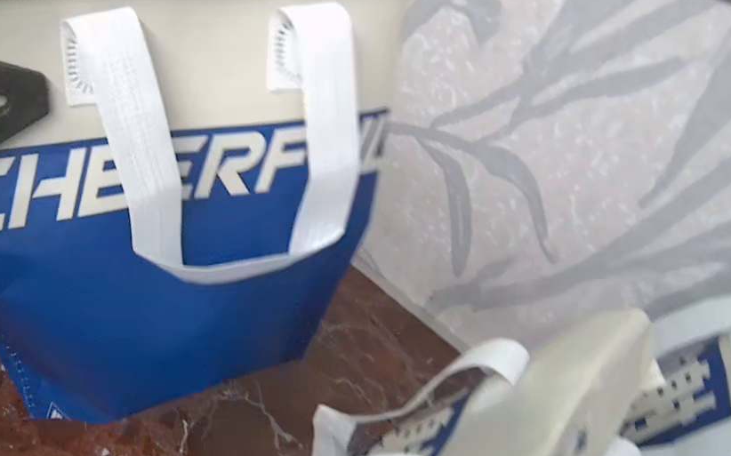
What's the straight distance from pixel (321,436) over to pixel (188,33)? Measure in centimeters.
around 21.5 cm
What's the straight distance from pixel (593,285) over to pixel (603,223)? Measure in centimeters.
around 5.7 cm
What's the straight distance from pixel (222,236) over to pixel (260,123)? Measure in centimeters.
around 5.2 cm
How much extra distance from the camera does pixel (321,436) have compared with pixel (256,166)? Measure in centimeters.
around 7.1 cm
